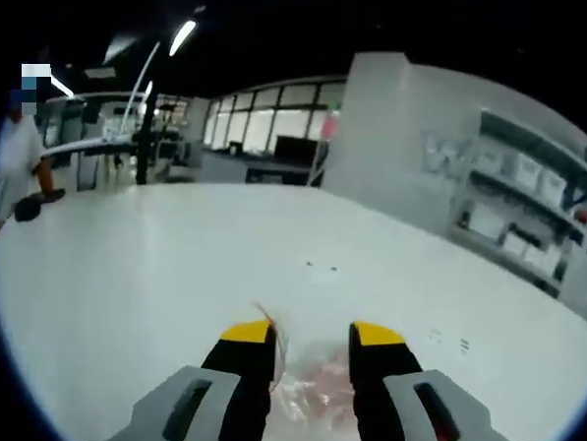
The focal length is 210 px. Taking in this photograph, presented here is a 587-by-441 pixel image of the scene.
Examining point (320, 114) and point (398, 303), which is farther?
point (320, 114)

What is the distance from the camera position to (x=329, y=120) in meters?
2.394

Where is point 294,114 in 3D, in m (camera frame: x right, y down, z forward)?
(-0.007, -2.095, 3.754)

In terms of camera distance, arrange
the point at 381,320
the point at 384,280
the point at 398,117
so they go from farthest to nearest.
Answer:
the point at 398,117 → the point at 384,280 → the point at 381,320

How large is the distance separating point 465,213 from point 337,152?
1712mm

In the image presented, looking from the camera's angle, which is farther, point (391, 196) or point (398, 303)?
point (391, 196)

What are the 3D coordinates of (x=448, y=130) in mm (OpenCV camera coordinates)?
(1737, -1056, 1717)

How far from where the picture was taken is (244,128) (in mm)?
4647

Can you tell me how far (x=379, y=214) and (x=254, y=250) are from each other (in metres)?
0.616

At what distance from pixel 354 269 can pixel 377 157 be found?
2.335 meters

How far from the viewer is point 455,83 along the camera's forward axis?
150.1cm

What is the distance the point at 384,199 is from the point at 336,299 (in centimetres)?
234.5

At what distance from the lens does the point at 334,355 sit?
141 mm

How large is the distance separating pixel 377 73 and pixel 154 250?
2.949 metres

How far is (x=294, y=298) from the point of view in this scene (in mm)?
207

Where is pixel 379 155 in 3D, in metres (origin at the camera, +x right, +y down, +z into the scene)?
(1.013, -0.795, 2.264)

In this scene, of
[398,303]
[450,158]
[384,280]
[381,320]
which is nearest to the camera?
[381,320]

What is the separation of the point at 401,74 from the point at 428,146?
3.329 ft

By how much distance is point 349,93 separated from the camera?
2.325 metres

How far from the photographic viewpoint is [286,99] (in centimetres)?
382.9

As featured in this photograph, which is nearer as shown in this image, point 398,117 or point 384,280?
point 384,280

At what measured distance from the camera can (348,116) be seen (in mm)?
2398

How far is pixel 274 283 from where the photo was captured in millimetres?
228
